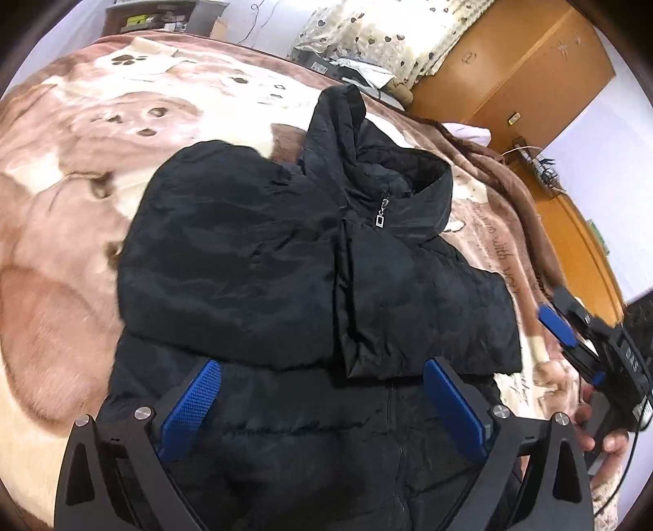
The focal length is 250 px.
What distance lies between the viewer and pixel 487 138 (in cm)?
84.5

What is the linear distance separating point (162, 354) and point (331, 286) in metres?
0.129

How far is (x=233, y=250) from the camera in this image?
6.34 inches

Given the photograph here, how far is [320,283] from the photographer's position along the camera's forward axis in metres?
0.184

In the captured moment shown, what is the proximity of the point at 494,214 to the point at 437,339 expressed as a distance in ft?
2.185

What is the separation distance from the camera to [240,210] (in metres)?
0.164

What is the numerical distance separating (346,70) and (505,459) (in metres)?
1.694

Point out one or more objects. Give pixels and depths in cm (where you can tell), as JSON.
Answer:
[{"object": "wooden wardrobe", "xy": [531, 70]}, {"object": "large black padded jacket", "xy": [286, 266], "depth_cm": 17.5}]

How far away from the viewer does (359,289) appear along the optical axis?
0.173 meters

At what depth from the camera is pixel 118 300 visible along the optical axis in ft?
0.433

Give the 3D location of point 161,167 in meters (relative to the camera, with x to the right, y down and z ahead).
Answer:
(-0.135, -0.098, 0.160)

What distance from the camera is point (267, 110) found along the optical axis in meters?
0.399

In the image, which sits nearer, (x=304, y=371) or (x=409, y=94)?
(x=304, y=371)

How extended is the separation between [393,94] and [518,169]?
2.849ft

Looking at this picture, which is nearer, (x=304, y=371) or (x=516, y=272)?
(x=304, y=371)

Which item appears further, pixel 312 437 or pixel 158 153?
pixel 158 153

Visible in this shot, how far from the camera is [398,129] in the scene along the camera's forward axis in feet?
2.353

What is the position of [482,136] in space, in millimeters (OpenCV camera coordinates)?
(725, -689, 845)
